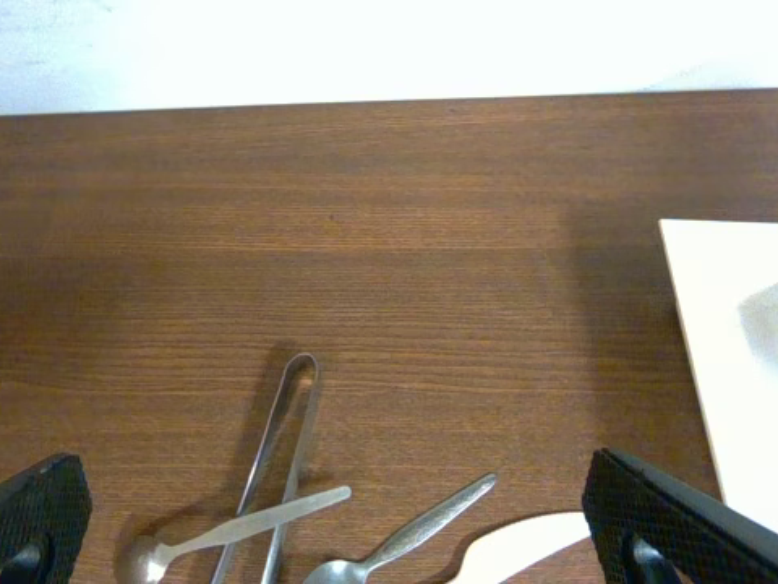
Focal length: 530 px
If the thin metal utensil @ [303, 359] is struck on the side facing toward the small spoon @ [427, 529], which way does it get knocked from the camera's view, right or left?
Left

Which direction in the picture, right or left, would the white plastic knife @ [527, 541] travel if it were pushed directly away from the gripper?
Right

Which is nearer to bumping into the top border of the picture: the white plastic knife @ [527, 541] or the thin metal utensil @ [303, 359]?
The thin metal utensil

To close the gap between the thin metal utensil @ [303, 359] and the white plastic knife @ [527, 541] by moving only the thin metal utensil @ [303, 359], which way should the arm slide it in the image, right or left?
Right

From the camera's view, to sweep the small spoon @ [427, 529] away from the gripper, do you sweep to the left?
No

